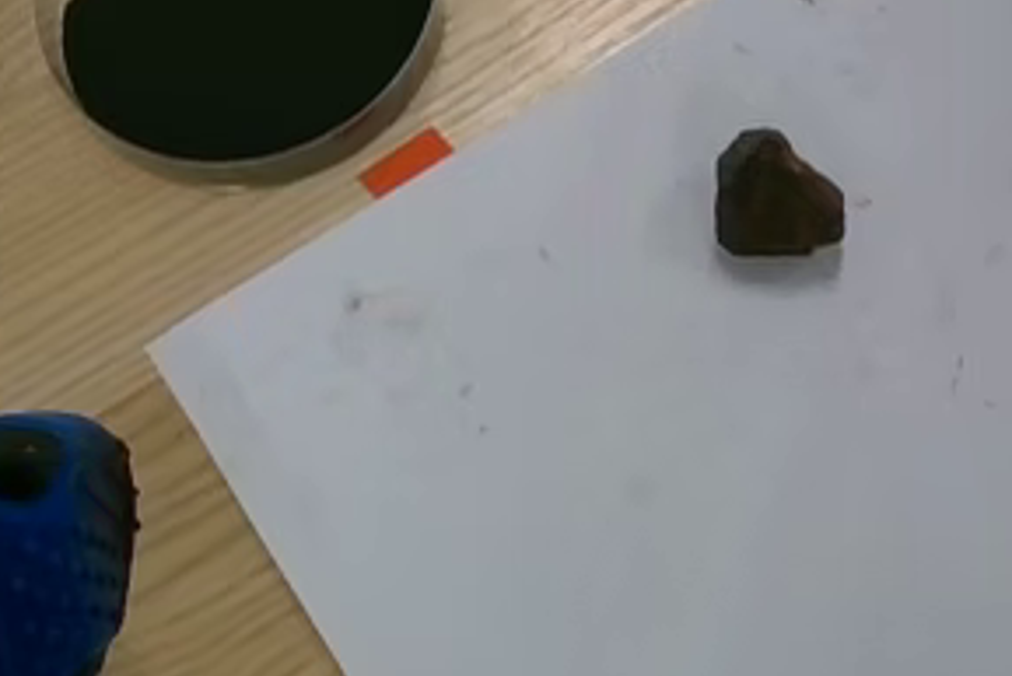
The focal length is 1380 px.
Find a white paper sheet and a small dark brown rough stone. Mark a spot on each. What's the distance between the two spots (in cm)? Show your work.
White paper sheet: at (786, 614), depth: about 27.1 cm
Small dark brown rough stone: at (779, 201), depth: about 27.4 cm
Difference across the image: about 8.2 cm
Depth difference = 27.4 - 27.1 = 0.3 cm
Straight-line distance = sqrt(difference across the image^2 + depth difference^2) = sqrt(8.2^2 + 0.3^2) = 8.2 cm
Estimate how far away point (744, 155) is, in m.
0.27
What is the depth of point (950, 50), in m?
0.30
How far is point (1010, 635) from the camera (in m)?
0.27
